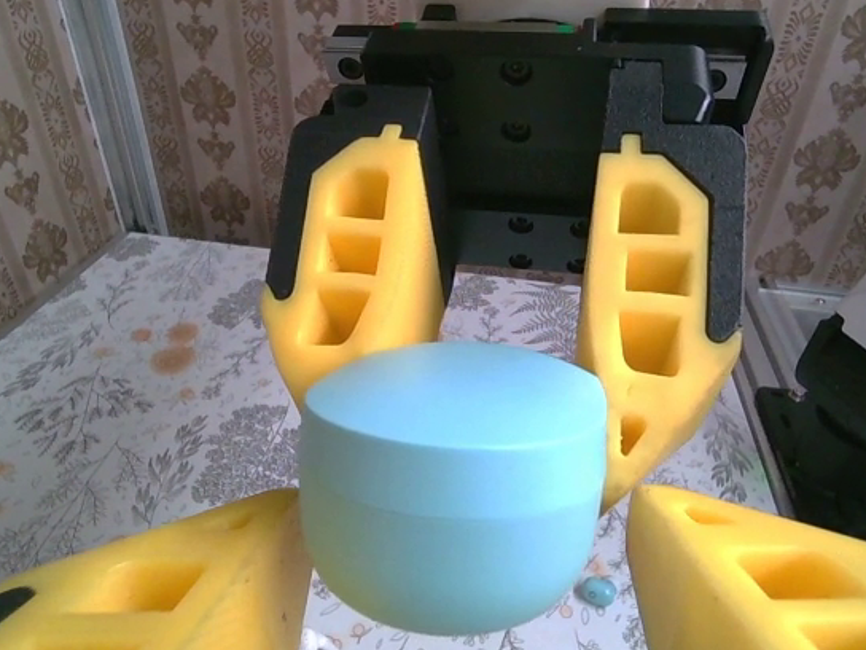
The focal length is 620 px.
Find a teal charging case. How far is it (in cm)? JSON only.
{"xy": [451, 458], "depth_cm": 6.3}
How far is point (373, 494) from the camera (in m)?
0.07
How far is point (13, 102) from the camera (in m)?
0.62
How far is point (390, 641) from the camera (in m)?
0.38
